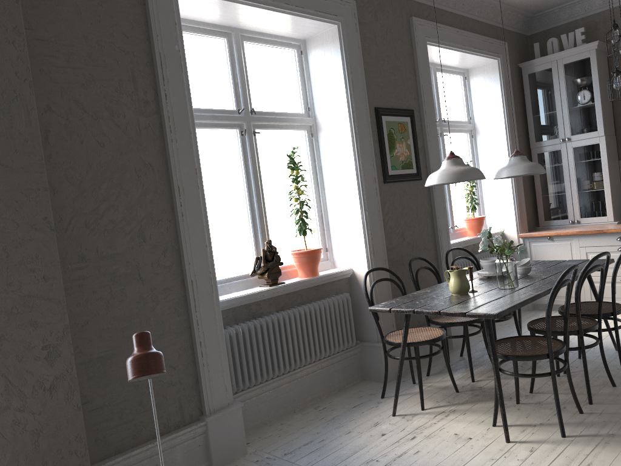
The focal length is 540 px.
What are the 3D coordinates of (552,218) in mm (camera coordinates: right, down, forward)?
(2482, -161, 6085)

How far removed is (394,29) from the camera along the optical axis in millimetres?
4574

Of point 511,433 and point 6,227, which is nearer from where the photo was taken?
point 6,227

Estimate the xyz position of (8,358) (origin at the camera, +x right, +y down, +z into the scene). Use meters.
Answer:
(-1.36, 0.52, 2.24)

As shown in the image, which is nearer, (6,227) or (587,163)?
(6,227)

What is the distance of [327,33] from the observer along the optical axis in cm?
415

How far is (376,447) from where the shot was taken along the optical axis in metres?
3.08

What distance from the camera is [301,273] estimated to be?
13.2ft

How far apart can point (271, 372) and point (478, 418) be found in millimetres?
1347

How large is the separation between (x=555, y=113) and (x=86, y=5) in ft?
16.0

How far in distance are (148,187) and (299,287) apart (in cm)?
137

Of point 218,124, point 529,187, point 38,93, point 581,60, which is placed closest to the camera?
point 38,93

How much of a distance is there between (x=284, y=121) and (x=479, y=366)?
246 centimetres

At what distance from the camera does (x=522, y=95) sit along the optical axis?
6.22m

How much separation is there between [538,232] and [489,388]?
2.55 metres

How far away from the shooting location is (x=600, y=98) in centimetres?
557

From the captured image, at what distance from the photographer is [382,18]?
4.46m

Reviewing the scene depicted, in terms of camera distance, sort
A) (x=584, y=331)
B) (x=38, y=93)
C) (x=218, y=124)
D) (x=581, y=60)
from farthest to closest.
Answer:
(x=581, y=60) > (x=218, y=124) > (x=584, y=331) > (x=38, y=93)

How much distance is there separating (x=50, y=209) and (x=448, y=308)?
2.14 m

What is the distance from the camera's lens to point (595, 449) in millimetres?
2749

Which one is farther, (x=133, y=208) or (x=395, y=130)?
(x=395, y=130)

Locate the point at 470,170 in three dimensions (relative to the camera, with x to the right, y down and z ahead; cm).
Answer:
(82, -38, 324)

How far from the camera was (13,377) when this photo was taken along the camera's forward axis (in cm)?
225
